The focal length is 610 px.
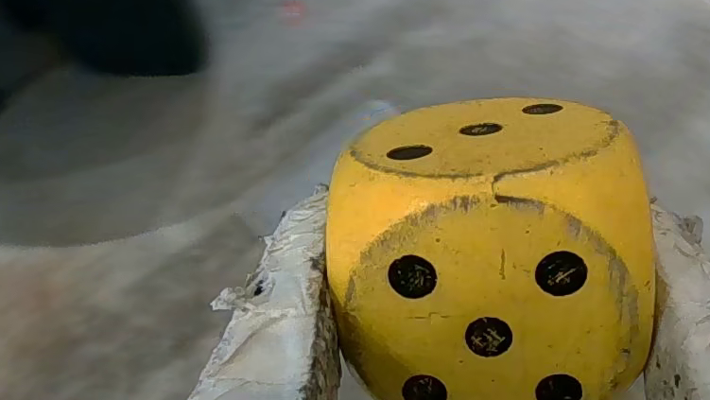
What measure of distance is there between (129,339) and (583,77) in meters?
0.752

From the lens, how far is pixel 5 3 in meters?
1.270

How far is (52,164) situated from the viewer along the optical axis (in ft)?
3.393

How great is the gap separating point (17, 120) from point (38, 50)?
0.166 metres

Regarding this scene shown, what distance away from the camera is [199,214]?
0.918 m

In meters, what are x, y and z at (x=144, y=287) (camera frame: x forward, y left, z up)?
(0.866, 0.286, -0.122)

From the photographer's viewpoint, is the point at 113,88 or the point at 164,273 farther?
the point at 113,88

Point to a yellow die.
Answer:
(493, 272)

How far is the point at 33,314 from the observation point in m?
0.880

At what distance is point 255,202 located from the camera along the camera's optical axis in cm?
90.8

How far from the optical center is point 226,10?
116.6 cm

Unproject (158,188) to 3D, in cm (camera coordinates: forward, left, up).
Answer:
(96.2, 29.2, 1.4)

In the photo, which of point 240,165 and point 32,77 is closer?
point 240,165

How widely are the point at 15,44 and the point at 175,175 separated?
1.626 feet

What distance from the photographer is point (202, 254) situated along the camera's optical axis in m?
0.876

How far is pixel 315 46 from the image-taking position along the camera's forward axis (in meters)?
1.067

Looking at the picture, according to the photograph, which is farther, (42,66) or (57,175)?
(42,66)

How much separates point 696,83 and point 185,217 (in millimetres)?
780
